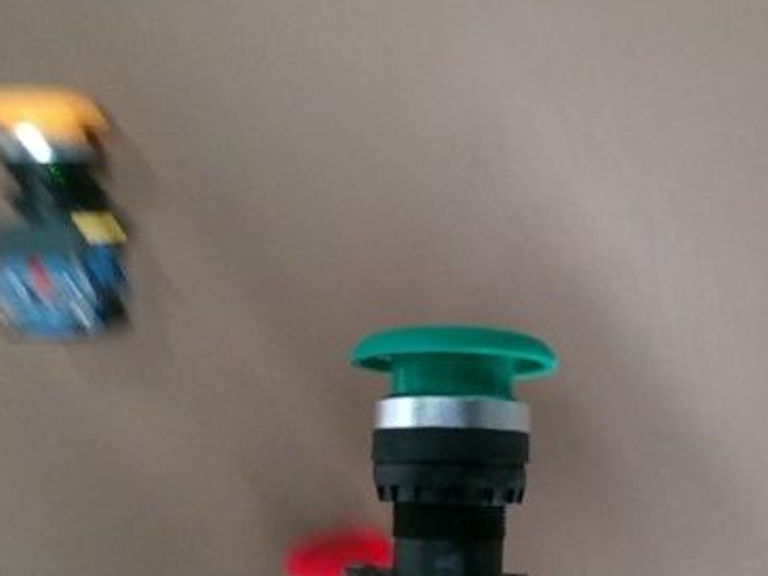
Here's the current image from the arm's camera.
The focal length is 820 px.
| longest extent of the round green cap at <426, 358> (cm) | 3.9 |
| the round green cap at <426, 358> camera depth (cm) | 14.8 |
| the round green cap at <426, 358> span across (cm) | 1.2 |
